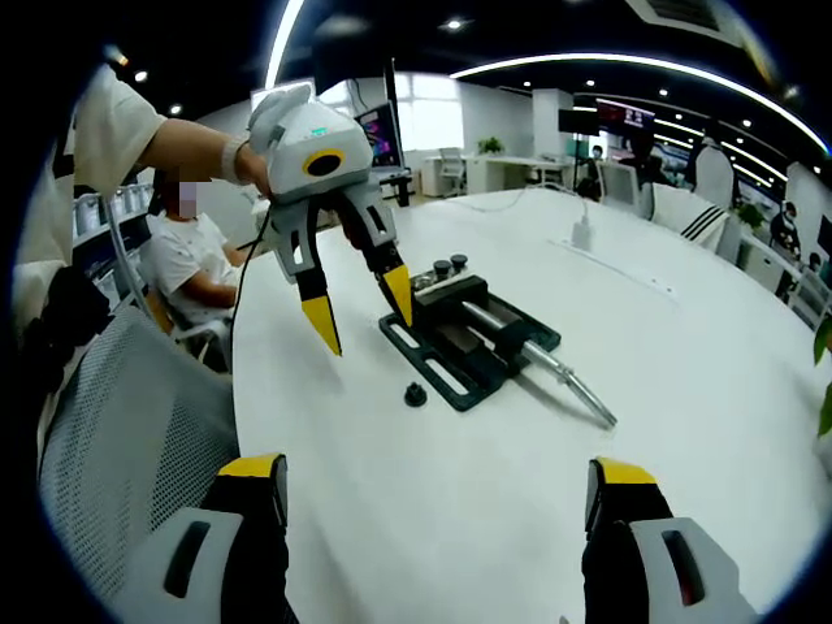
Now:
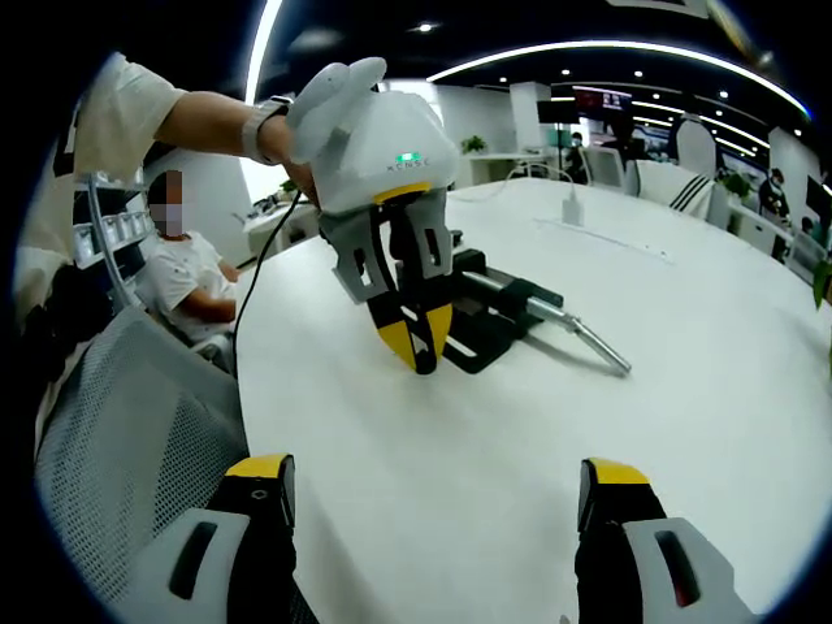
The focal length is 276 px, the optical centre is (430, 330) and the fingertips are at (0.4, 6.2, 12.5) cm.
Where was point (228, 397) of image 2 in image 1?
[222, 402]
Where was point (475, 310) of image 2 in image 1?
[470, 347]
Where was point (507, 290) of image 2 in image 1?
[505, 331]
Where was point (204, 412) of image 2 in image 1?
[199, 415]
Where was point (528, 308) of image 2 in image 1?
[523, 352]
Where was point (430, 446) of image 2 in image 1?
[415, 477]
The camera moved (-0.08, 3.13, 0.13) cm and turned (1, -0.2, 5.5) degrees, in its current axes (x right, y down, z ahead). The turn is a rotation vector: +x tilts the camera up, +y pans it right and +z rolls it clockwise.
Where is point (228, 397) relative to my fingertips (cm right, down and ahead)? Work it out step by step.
In image 1: (222, 402)
Lens distortion: too large to triangulate
Estimated depth: about 23.6 cm
Right of the camera: about -22.1 cm
Down from the camera: about 7.2 cm
From the fingertips = (right, down, depth) - fingertips = (-22.1, 7.2, 23.6) - (0.4, 6.2, 12.5) = (-22.5, 1.0, 11.1) cm
Would closing now pinch that exact spot? no
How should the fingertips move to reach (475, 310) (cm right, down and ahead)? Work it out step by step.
In image 1: (470, 347)
Lens distortion: small
Corrected for the turn = (470, 347) rotated by (-1, 0.2, -5.5) degrees = (473, 348)
Shift in y = 348 - 310 = 38 px
Pixels from centre = 348 - 330 = 18 px
Depth = (focal length * move down - pixels from centre * move ahead) / shift = (276 * 3.13 - 18 * 0.13) / 38 = (863.88 - 2.34) / 38 = 861.54 / 38 = 22.7 cm
Right of the camera = (x - centre x) * depth / focal length = (475 - 430) * 22.7 / 276 = 3.7 cm
Down from the camera = (y - centre y) * depth / focal length = (310 - 330) * 22.7 / 276 = -1.6 cm
From the fingertips = (right, down, depth) - fingertips = (3.7, -1.6, 22.7) - (0.4, 6.2, 12.5) = (3.3, -7.8, 10.2) cm
Would closing now pinch that exact spot? no
